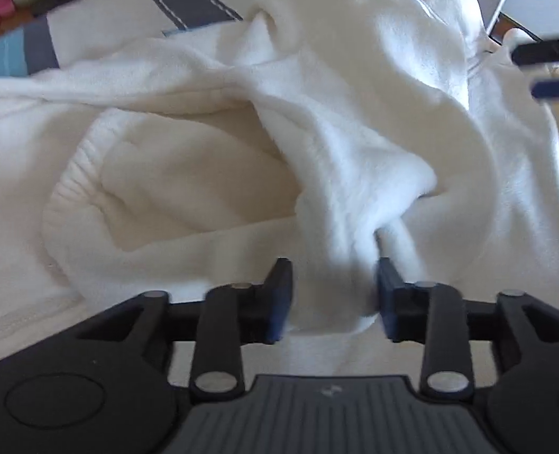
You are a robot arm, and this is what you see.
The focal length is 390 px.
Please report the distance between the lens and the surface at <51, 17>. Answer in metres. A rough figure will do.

Roughly 0.35 metres.

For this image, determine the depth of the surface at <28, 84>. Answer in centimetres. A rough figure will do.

Around 23 centimetres.

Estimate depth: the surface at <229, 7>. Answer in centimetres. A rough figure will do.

35 centimetres or so.

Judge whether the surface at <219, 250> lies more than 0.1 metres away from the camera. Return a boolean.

true

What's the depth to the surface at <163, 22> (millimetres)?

Estimated at 335 millimetres.

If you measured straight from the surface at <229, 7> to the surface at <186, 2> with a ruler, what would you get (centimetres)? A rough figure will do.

~5 centimetres

